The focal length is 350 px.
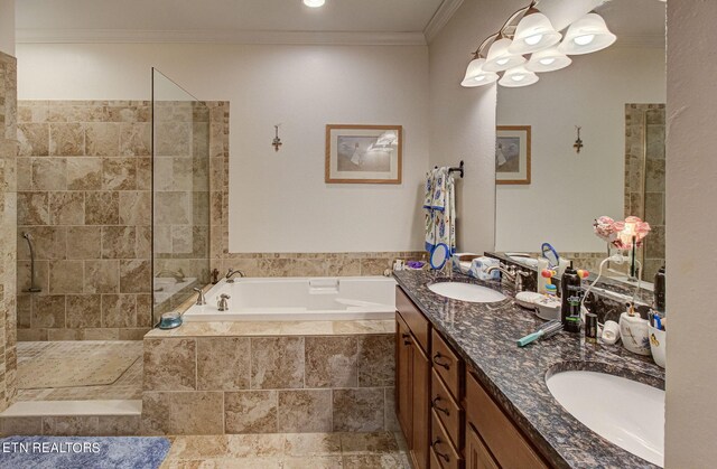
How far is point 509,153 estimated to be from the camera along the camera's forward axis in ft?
5.84

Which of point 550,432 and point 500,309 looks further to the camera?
point 500,309

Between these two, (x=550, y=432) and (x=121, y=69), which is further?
(x=121, y=69)

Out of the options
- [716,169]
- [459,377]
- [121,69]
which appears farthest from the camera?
[121,69]

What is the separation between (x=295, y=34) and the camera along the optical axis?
2.93 meters

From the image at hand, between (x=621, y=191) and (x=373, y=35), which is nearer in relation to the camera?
(x=621, y=191)

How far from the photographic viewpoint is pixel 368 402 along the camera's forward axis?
200cm

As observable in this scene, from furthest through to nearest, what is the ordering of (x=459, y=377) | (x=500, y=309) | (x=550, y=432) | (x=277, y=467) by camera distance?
(x=277, y=467)
(x=500, y=309)
(x=459, y=377)
(x=550, y=432)

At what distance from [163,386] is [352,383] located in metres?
1.04

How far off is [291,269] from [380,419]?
4.88 feet

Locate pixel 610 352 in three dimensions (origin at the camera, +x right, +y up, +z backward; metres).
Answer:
(0.68, -0.32, -0.94)

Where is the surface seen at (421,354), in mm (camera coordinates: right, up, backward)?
(258, -489, -1423)

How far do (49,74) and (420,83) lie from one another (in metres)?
3.12

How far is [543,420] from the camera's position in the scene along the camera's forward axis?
0.64m

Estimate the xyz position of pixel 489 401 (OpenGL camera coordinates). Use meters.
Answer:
(0.31, -0.40, -0.84)

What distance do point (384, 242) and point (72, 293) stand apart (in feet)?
8.88

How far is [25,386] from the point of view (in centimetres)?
225

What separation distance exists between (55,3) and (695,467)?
3.85 m

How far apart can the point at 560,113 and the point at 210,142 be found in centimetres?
264

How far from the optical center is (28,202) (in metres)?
2.92

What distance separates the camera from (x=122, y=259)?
2.99m

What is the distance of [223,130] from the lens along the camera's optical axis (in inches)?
118

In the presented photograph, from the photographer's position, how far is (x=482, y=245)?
216 cm
